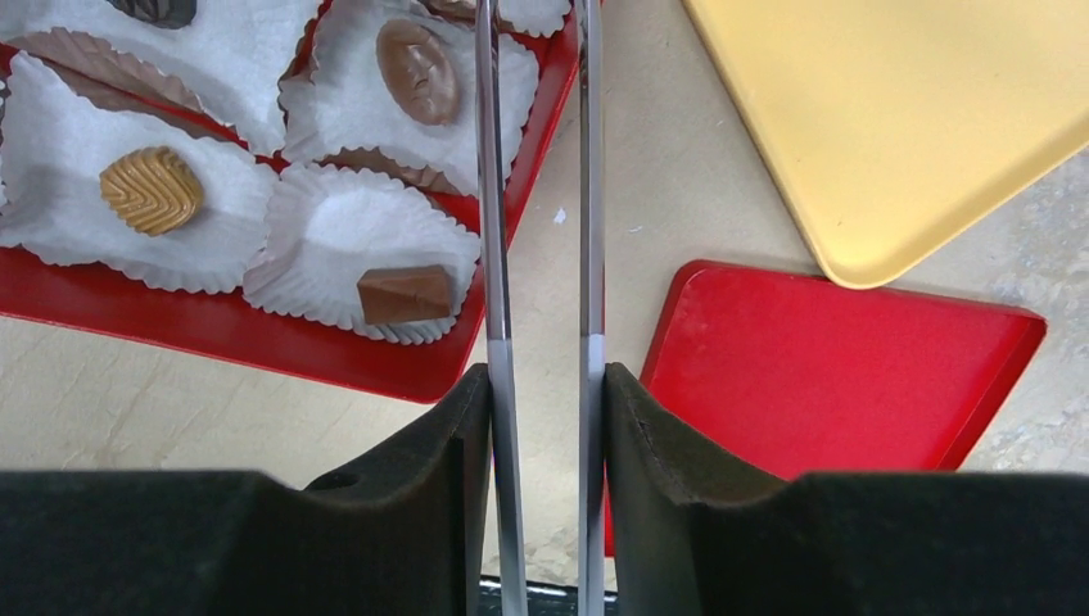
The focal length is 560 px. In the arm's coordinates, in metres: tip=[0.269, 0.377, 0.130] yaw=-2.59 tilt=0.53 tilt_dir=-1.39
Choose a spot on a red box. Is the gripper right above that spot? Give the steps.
Red box: at (85, 298)
Where the gripper would land: (500, 254)
Error right in the image: about -0.147 m
Error up in the image: about 0.005 m (measured in the arm's xy plane; from this camera angle, the point appears below the landing spot)
Image right, in the arm's axes = (cos(yaw), sin(yaw)) = (cos(-2.59), sin(-2.59)) = (-0.852, -0.524)
Image up, in the arm's axes = (-sin(yaw), cos(yaw)) = (0.524, -0.852)
Move = error right * image right + error up * image up = -0.147 * (-0.852, -0.524) + 0.005 * (0.524, -0.852) = (0.128, 0.073) m
New position = tip + move = (0.269, 0.377) + (0.128, 0.073) = (0.397, 0.450) m
Distance to move = sqrt(0.128^2 + 0.073^2) = 0.147 m
Lined up (within 0.02 m)? 0.147 >= 0.02, so no
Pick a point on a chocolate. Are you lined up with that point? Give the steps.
Chocolate: at (414, 63)
Where the gripper would land: (500, 254)
Error right in the image: about -0.029 m
Error up in the image: about 0.078 m
Image right, in the arm's axes = (cos(yaw), sin(yaw)) = (cos(-2.59), sin(-2.59)) = (-0.852, -0.524)
Image up, in the arm's axes = (-sin(yaw), cos(yaw)) = (0.524, -0.852)
Move = error right * image right + error up * image up = -0.029 * (-0.852, -0.524) + 0.078 * (0.524, -0.852) = (0.066, -0.051) m
New position = tip + move = (0.269, 0.377) + (0.066, -0.051) = (0.335, 0.326) m
Distance to move = sqrt(0.066^2 + (-0.051)^2) = 0.083 m
Lined up (within 0.02 m)? 0.083 >= 0.02, so no
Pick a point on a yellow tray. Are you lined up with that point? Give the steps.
Yellow tray: at (913, 99)
Where the gripper would land: (500, 254)
Error right in the image: about 0.190 m
Error up in the image: about 0.064 m
Image right, in the arm's axes = (cos(yaw), sin(yaw)) = (cos(-2.59), sin(-2.59)) = (-0.852, -0.524)
Image up, in the arm's axes = (-sin(yaw), cos(yaw)) = (0.524, -0.852)
Move = error right * image right + error up * image up = 0.190 * (-0.852, -0.524) + 0.064 * (0.524, -0.852) = (-0.128, -0.154) m
New position = tip + move = (0.269, 0.377) + (-0.128, -0.154) = (0.141, 0.223) m
Distance to move = sqrt((-0.128)^2 + (-0.154)^2) = 0.200 m
Lined up (within 0.02 m)? 0.200 >= 0.02, so no
